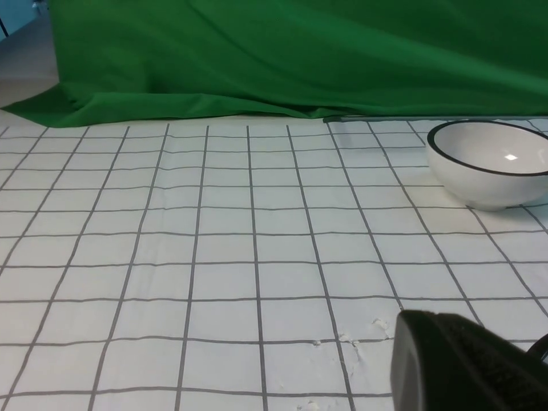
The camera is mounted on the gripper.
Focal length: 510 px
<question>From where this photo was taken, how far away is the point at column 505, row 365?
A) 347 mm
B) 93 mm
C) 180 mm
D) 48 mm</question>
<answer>B</answer>
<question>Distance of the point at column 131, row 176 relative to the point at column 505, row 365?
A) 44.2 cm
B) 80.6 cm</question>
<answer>A</answer>
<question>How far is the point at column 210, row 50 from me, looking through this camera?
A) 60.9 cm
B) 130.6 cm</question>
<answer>A</answer>
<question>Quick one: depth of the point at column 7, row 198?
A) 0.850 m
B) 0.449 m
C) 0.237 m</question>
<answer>B</answer>
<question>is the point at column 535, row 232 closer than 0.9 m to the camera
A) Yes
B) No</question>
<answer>A</answer>
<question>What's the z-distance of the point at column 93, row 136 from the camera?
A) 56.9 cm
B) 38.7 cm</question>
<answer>A</answer>
